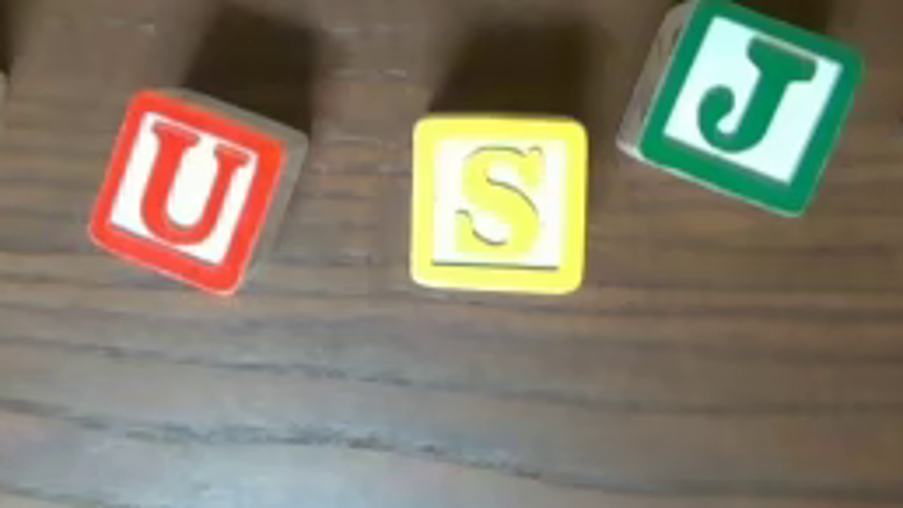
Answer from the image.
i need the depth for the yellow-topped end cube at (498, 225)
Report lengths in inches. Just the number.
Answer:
8
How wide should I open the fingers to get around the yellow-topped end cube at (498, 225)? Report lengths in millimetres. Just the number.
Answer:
29
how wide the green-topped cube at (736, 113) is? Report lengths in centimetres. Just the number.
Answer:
3
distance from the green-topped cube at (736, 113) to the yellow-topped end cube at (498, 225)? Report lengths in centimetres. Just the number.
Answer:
4
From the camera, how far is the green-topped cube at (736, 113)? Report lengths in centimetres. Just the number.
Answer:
19
